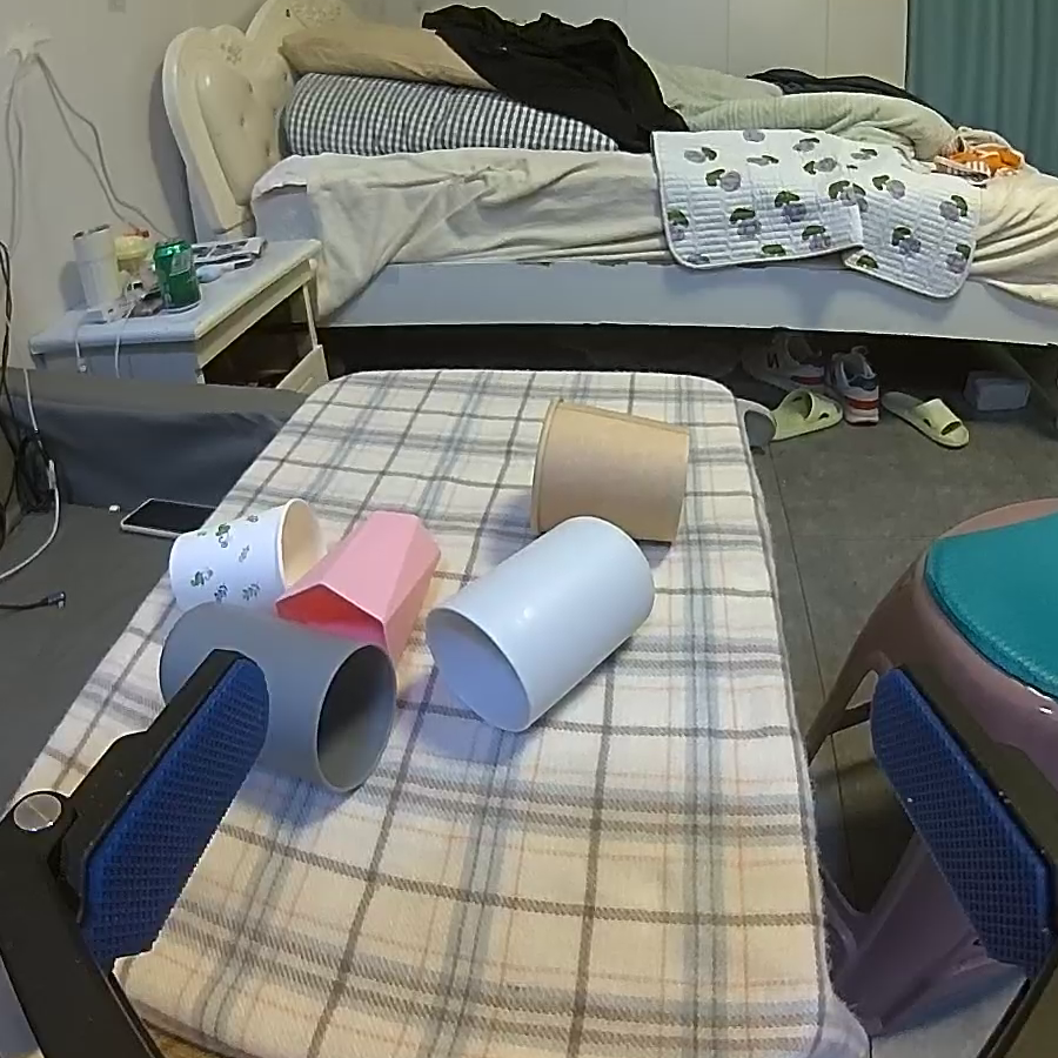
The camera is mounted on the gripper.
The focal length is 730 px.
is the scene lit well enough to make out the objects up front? Yes, they're clearly visible
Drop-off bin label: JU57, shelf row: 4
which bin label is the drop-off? JU57
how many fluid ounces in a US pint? 16 fluid ounces
Where along the depth axis is the pink faceted cup near column 363, row 584, counting from the camera? A rough figure will do. Roughly 34 cm.
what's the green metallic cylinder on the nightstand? It's a drink can.
What gripper opening do I need for the white cup near column 540, row 620? A rough figure will do. Something like 7 cm.
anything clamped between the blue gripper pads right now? No, the jaws are open with nothing clamped between them.
